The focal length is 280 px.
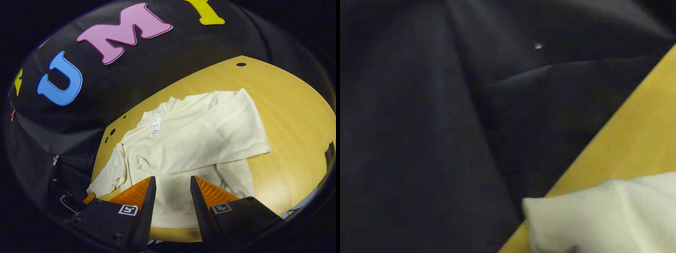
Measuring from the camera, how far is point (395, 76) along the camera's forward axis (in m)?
0.428

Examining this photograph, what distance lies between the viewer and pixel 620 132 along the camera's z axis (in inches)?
9.47

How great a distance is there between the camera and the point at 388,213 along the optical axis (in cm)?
42.1

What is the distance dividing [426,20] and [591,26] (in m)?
0.311

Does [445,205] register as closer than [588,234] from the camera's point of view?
No

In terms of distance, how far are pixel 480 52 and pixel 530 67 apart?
10.7 centimetres

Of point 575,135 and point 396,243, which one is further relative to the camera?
point 575,135

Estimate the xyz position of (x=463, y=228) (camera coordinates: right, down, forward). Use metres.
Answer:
(-0.101, 0.221, 0.513)

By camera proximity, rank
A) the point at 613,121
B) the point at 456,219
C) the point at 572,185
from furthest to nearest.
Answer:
1. the point at 456,219
2. the point at 613,121
3. the point at 572,185

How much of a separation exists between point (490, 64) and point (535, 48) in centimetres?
9.6

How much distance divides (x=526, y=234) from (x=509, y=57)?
423 mm

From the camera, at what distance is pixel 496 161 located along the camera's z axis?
0.566 metres

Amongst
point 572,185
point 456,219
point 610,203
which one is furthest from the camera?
point 456,219

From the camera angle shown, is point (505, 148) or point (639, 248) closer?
point (639, 248)

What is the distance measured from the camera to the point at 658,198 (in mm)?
139

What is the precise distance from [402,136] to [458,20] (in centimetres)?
24.2

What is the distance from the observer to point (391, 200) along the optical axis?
0.430 m

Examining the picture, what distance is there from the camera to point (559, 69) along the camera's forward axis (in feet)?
1.757

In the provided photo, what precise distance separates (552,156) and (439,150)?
24.9cm

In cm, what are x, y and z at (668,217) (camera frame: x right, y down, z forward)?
(8.8, 5.9, 12.7)

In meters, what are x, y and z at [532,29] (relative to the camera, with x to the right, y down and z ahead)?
(0.035, -0.213, 0.506)

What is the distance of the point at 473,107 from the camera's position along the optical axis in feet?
1.716

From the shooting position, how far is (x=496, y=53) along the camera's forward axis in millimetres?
511
